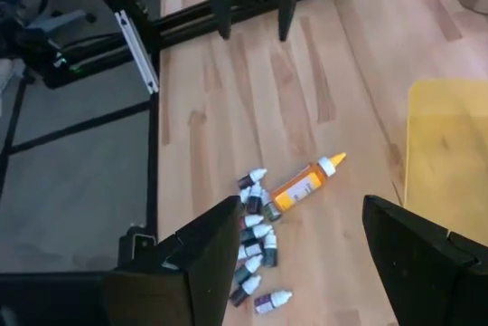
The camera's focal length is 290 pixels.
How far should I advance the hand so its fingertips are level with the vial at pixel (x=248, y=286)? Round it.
Around 20 centimeters to go.
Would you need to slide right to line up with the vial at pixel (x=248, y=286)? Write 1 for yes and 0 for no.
0
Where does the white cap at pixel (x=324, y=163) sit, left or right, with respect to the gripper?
Easy: right.
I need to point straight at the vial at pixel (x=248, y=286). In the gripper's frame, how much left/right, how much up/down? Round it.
It's 5 centimeters left and 23 centimeters down in the gripper's frame.
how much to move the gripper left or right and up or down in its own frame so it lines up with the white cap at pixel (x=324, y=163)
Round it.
You'd move 5 centimeters right and 9 centimeters down.
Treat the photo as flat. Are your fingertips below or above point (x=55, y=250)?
The fingertips appear above point (x=55, y=250) in the photo.
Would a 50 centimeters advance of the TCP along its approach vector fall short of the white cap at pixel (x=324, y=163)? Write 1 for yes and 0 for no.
0
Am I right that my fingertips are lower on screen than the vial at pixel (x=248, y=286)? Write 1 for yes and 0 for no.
0.
